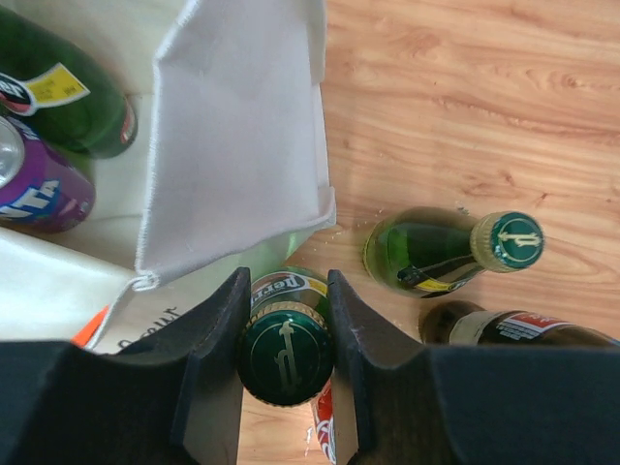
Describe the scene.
A dark gripper is around a capped bottle, with more bottles standing or lying nearby on a wood-grain surface. On the left, a pale fabric-like container holds another bottle and a drink can.

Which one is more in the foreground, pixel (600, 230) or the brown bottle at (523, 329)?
the brown bottle at (523, 329)

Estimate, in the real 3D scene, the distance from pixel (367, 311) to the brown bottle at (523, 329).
around 6.3 inches

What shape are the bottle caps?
The bottle caps are round.

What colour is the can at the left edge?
The can at the left edge is purple with a silvery end.

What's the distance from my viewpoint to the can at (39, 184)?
around 9.7 inches

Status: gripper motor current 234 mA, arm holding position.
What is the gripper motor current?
The gripper motor current is 234 mA.

